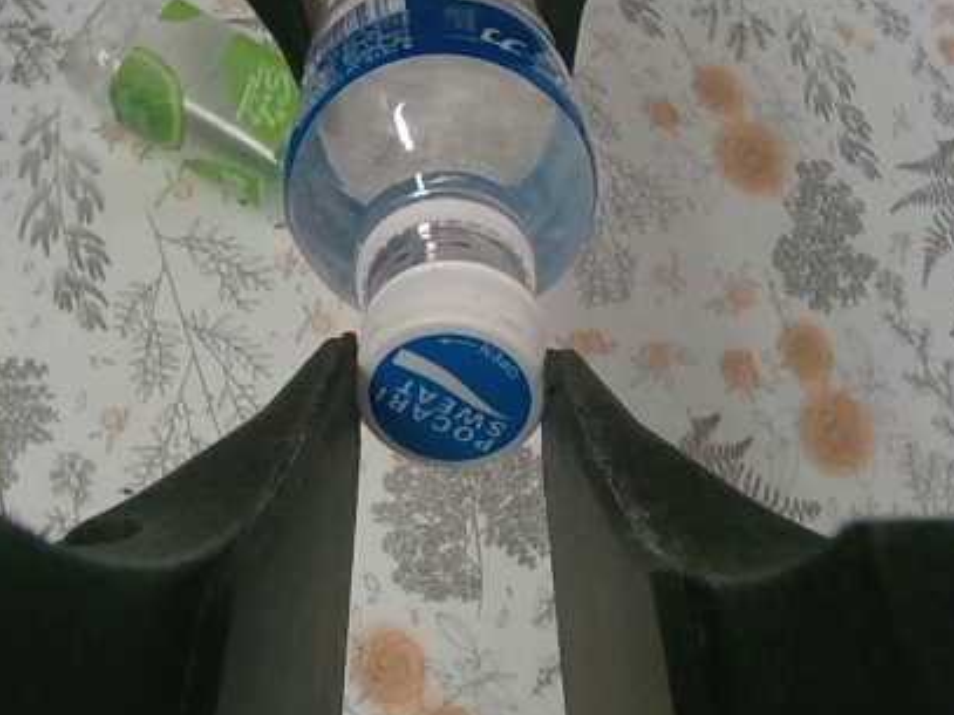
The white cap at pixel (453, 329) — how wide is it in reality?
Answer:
around 2.7 centimetres
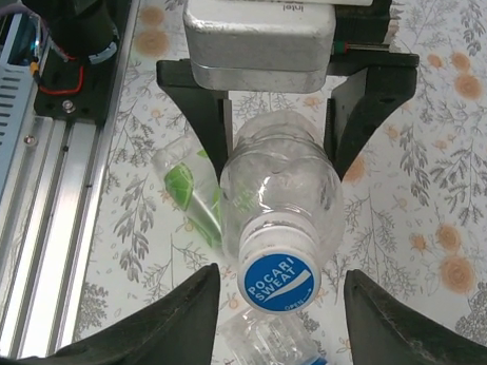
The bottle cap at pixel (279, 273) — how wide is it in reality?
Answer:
around 2.7 centimetres
